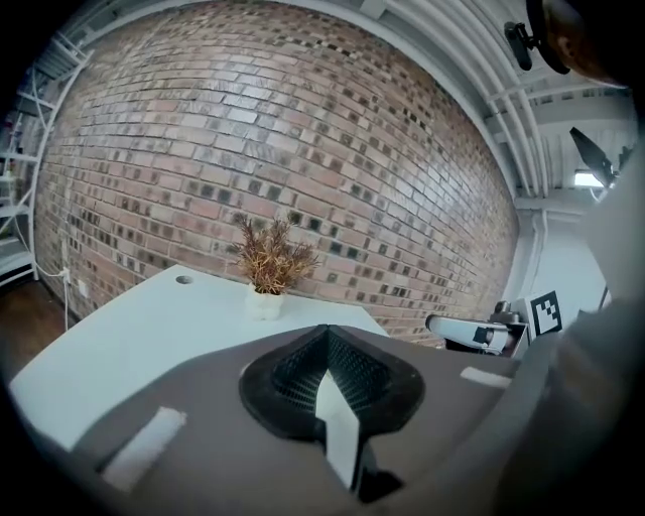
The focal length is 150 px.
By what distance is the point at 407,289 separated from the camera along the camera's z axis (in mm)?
766

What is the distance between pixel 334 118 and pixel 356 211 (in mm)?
389

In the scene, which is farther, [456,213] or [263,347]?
[456,213]

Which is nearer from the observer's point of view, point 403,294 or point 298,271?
point 298,271

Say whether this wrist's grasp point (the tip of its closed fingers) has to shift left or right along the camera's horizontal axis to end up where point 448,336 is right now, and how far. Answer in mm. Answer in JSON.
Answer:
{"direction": "right", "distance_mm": 150}

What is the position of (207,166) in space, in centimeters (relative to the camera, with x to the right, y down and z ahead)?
(-40.4, -30.5, 40.3)

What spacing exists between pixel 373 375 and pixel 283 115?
2.305 feet

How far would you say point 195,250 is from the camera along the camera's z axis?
45.0 cm

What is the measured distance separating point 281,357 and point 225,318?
1.162 ft

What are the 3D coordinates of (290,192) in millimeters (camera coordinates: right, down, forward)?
(-118, -219, 507)

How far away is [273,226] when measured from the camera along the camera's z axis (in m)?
0.52

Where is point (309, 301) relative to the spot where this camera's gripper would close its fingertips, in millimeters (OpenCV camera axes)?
(-65, 132, 473)

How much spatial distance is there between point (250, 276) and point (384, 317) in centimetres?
71.6

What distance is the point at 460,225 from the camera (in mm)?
808

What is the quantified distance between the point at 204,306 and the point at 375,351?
43.0cm

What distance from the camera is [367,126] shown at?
0.52m

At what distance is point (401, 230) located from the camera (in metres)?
0.67

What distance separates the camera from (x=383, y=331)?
523 millimetres

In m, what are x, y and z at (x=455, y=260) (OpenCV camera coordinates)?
(0.898, 0.038, 0.858)

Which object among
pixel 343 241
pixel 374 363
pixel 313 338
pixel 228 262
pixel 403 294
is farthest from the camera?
pixel 403 294

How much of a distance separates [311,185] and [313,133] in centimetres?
20.7

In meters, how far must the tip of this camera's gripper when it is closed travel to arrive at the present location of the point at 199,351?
0.29

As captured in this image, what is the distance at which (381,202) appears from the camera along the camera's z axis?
0.61 meters

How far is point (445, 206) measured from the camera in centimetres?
73.3

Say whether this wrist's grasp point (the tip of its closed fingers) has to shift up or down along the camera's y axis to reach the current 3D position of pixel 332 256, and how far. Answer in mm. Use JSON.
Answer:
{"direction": "up", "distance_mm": 48}

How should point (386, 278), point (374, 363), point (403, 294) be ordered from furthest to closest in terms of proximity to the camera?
point (403, 294) > point (386, 278) > point (374, 363)

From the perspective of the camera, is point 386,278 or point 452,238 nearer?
point 386,278
